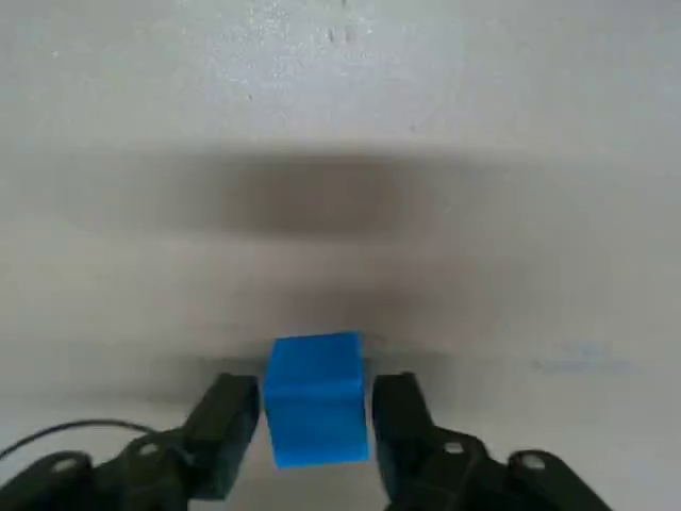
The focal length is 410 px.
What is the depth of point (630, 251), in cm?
16.0
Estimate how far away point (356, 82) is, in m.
0.139
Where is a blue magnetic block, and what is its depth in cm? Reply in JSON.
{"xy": [315, 400], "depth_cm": 13.4}
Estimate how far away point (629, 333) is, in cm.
17.2
